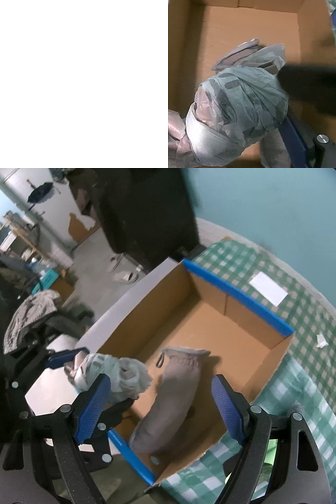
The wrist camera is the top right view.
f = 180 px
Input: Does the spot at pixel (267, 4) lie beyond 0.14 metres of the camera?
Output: yes
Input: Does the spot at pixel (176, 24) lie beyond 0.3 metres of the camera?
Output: no
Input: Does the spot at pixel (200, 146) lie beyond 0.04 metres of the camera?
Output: yes
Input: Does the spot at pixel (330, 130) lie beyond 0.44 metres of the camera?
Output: no
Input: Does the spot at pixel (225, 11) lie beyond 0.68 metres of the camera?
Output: no
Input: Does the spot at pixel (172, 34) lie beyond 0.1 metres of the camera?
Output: yes
